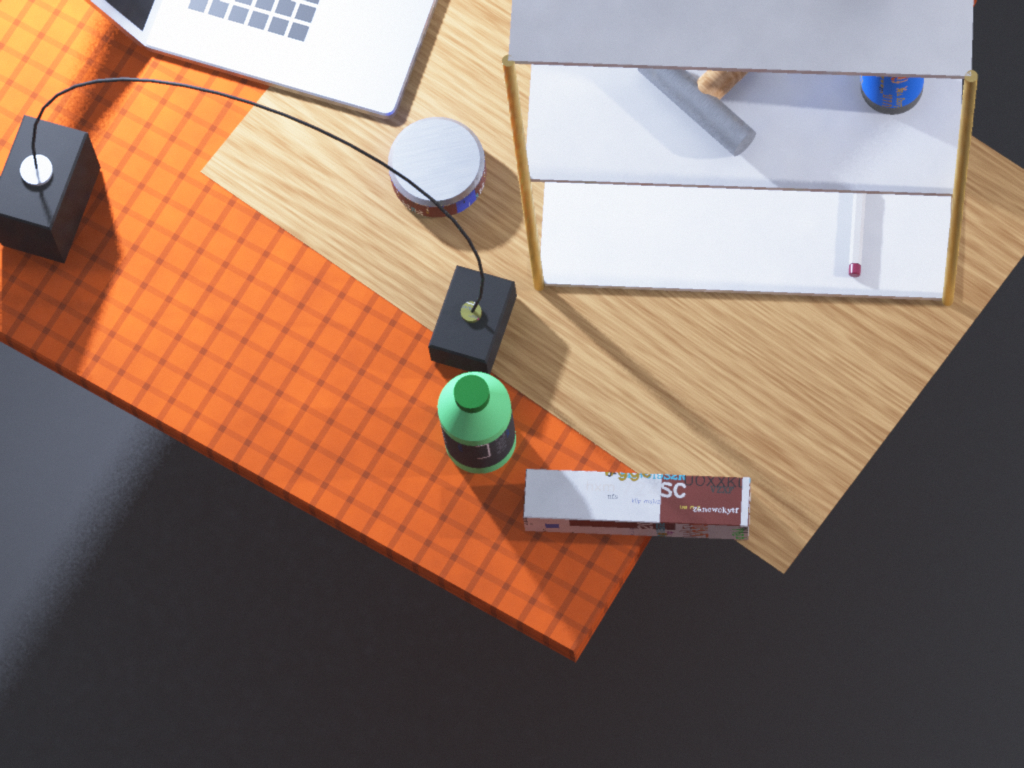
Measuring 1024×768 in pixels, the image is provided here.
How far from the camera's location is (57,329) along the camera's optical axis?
13.018 feet

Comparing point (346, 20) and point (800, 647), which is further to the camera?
point (800, 647)

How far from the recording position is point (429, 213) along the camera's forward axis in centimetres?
396.9

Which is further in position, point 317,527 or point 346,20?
point 317,527

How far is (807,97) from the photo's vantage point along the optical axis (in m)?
3.730

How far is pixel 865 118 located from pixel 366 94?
0.513 m

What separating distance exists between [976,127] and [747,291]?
35.32 inches

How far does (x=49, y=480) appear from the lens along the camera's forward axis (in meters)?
4.694

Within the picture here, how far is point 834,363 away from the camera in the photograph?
12.852 ft

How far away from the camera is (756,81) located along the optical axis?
3.737 metres

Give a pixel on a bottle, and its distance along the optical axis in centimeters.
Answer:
(477, 422), 380.8 centimeters

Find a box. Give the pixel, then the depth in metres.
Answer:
(637, 504), 3.843 metres

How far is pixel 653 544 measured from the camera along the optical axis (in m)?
4.635

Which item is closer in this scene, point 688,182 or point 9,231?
point 688,182

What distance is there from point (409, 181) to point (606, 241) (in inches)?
11.16

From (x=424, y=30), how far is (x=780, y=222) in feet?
1.200

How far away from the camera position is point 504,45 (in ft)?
13.233

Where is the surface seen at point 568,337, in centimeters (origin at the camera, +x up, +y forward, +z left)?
(4.1, 393.8, -4.9)

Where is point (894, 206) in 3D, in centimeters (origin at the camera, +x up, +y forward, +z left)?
(15.5, 395.5, -33.5)
